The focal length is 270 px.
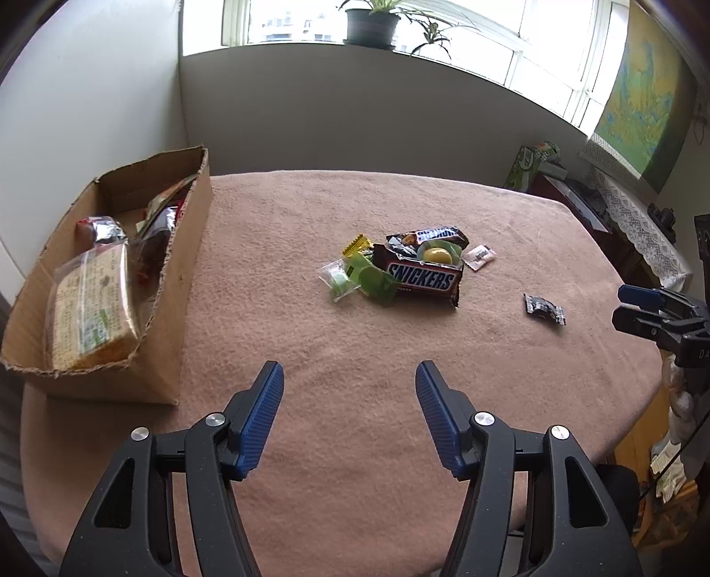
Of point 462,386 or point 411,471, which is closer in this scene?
point 411,471

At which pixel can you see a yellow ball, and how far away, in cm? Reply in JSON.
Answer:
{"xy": [436, 255], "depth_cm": 23.1}

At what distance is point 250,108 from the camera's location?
0.561m

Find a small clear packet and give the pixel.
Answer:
(338, 281)

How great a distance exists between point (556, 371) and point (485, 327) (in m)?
0.085

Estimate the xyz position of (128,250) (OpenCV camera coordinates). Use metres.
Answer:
(-0.184, -0.037, 0.170)

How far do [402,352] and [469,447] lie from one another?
120 mm

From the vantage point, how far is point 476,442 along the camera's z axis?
6.8cm

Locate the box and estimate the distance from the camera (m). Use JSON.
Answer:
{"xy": [177, 284], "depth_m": 0.157}

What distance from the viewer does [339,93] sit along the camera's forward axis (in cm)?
57.9

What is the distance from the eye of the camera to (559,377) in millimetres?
184

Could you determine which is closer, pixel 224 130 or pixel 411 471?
pixel 411 471

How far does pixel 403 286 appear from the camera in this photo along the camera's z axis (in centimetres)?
21.0

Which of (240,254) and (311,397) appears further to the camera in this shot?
(240,254)

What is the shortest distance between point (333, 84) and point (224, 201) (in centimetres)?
53.1

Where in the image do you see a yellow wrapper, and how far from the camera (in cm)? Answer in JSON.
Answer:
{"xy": [357, 245], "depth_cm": 24.3}

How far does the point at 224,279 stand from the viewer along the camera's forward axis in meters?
0.207

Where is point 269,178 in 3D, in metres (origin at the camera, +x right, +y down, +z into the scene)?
(-0.102, -0.146, 0.310)

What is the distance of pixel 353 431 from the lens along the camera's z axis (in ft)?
0.486

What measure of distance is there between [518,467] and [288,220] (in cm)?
26.5

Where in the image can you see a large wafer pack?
(91, 306)

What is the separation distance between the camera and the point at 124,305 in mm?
139
